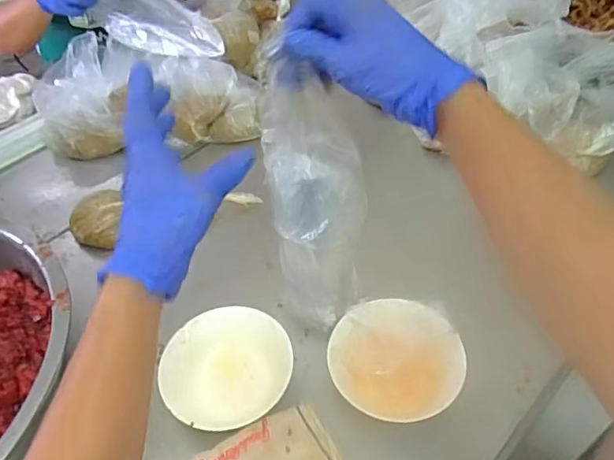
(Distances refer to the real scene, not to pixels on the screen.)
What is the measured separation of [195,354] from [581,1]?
96.8 cm

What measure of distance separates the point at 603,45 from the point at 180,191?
72.6 cm

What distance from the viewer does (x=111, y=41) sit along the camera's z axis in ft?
3.318

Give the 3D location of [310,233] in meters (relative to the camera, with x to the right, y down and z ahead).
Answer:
(0.004, 0.004, 0.521)

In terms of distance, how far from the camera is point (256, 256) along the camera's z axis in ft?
2.366

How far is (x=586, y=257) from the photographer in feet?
0.949

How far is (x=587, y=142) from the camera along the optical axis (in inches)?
30.32

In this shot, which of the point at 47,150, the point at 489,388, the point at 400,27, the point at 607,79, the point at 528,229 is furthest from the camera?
the point at 47,150

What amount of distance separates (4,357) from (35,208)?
11.80 inches

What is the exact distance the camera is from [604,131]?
2.504 ft

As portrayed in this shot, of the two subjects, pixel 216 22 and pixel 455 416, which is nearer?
pixel 455 416

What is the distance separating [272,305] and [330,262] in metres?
0.141

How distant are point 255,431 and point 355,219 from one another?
0.244 metres

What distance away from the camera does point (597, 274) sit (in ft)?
0.936

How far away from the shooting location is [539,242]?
1.026 feet

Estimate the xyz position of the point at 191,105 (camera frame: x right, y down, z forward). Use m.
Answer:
(-0.193, -0.209, 0.868)

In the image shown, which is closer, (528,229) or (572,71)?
(528,229)

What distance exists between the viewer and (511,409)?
1.845 feet

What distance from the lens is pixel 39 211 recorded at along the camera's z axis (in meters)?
0.788

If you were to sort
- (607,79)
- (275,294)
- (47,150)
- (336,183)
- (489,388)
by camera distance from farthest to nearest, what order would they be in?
(47,150)
(607,79)
(275,294)
(489,388)
(336,183)

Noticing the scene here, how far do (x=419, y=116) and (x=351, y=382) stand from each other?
331 mm

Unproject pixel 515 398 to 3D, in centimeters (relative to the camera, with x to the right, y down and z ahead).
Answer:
(22.6, 18.3, 56.4)

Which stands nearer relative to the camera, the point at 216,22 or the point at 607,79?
the point at 607,79
